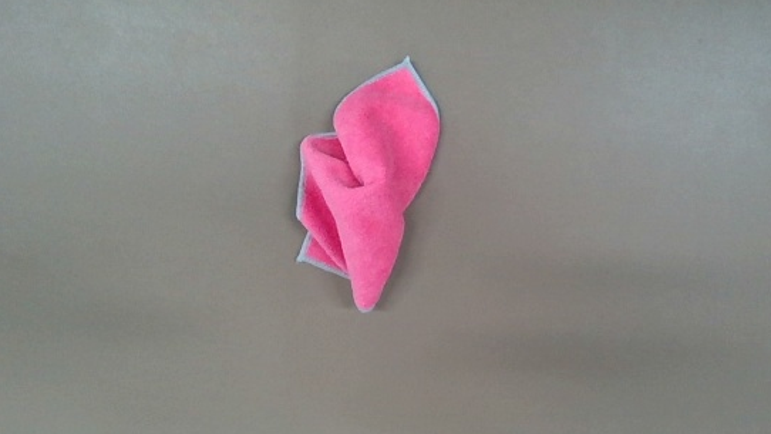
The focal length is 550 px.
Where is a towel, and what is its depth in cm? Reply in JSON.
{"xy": [366, 187], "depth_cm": 48.5}
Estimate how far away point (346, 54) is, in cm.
52.2
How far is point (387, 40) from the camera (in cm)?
52.0
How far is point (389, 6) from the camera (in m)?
0.513
